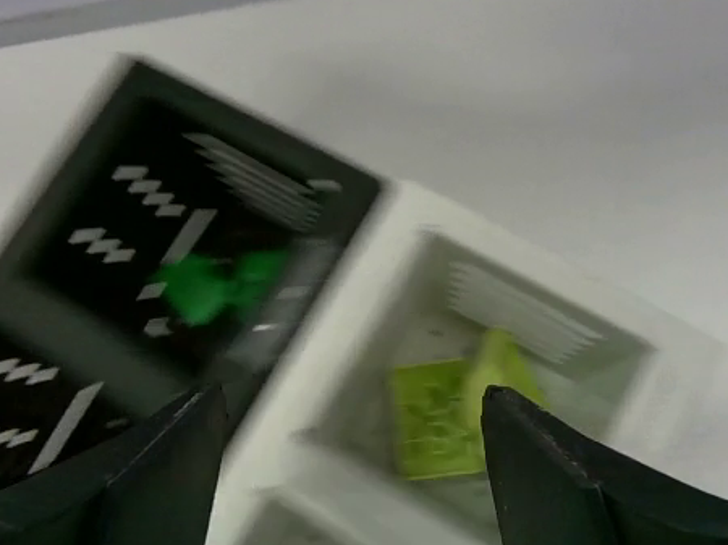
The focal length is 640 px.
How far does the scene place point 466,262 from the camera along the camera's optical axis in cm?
20.5

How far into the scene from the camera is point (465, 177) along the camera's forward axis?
13.39 inches

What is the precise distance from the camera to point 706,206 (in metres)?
0.324

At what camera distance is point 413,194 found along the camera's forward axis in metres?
0.201

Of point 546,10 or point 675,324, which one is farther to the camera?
point 546,10

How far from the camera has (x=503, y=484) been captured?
12.6 centimetres

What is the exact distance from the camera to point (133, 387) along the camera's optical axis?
0.630 feet

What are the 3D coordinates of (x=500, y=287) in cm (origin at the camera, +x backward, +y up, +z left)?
(-20.9, -0.5, -4.5)

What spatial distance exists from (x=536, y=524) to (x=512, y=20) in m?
0.321

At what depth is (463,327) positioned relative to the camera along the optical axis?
29.8 cm

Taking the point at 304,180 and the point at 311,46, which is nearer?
the point at 304,180

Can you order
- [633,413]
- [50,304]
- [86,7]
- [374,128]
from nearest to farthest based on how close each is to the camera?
[633,413] → [50,304] → [374,128] → [86,7]

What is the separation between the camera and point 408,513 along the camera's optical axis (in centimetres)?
17.4

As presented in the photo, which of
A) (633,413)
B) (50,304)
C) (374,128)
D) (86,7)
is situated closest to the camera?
(633,413)

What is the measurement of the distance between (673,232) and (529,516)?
0.257 m

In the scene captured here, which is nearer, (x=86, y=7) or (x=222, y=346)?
(x=222, y=346)

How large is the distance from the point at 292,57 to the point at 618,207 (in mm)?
197

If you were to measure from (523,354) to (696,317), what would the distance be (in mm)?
104

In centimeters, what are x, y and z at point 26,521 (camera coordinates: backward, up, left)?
(-7.0, -2.8, 3.8)

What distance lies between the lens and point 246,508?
18.0 centimetres

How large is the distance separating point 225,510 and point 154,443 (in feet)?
0.284

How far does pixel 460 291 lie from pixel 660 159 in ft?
0.535

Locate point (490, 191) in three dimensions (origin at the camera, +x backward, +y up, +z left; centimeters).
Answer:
(-33.6, 4.2, -6.6)
